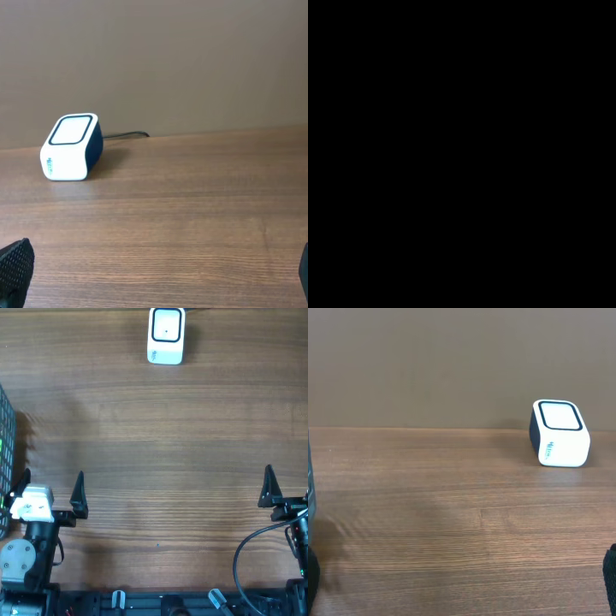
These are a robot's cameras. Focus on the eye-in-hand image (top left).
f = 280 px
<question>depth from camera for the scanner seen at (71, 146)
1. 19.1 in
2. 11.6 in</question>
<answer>1</answer>
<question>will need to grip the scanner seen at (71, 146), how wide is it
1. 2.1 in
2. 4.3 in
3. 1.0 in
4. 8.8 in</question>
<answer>2</answer>
